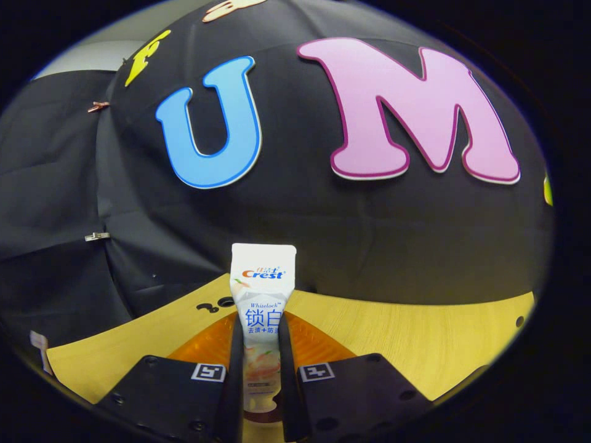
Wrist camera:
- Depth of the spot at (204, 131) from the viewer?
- Measured from the camera, the spot at (204, 131) is 35.0 cm away.
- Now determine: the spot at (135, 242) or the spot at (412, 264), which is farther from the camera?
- Of the spot at (135, 242) and the spot at (412, 264), the one farther from the camera is the spot at (135, 242).
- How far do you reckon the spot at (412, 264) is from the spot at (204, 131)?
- Measured point to point, the spot at (412, 264) and the spot at (204, 131) are 51.9 cm apart.
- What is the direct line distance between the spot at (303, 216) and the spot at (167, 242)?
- Going straight from the spot at (303, 216) to the spot at (167, 242) covers 45.9 cm.
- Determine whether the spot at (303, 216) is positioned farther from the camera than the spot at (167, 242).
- no
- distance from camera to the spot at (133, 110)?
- The spot at (133, 110) lies at roughly 32.7 cm from the camera.
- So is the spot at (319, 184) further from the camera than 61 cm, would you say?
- no
